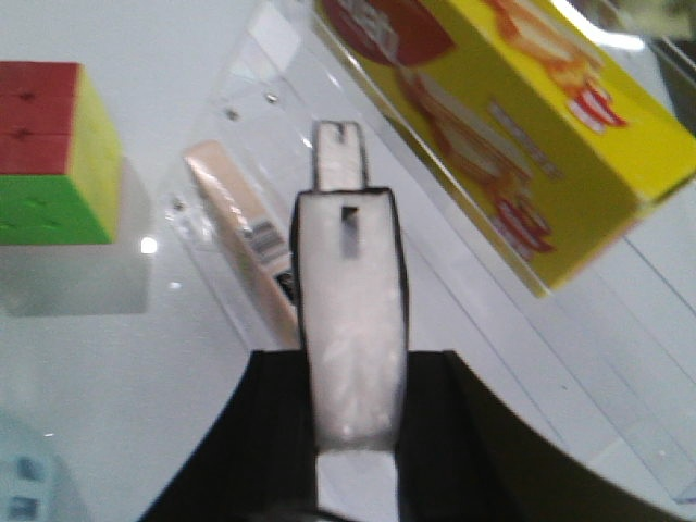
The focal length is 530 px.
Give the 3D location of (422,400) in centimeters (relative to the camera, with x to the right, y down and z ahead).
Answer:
(1.4, 2.7, 9.4)

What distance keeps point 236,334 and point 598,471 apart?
26.7cm

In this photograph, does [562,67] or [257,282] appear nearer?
[562,67]

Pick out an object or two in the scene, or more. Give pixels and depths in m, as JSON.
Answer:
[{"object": "peach carton", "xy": [234, 233], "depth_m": 0.321}, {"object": "yellow nabati box", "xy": [511, 121], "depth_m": 0.211}, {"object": "tissue", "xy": [348, 306], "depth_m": 0.097}, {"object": "coloured cube", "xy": [54, 152], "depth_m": 0.321}]

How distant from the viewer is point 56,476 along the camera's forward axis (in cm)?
32.8

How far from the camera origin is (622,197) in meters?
0.185

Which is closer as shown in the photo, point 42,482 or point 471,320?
point 42,482

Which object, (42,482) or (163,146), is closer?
(42,482)

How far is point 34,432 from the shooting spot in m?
0.338

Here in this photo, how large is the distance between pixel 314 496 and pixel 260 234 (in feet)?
0.830

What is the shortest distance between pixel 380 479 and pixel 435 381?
28.0cm

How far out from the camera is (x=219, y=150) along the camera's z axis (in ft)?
1.121

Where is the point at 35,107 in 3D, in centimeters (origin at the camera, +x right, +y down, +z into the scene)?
(-19.0, -8.7, 33.3)

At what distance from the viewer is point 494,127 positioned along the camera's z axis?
0.220 meters

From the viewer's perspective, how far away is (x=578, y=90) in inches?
7.68

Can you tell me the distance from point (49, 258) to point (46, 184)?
88 millimetres

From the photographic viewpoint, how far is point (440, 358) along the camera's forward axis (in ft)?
0.347

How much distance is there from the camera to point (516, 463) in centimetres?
7.5
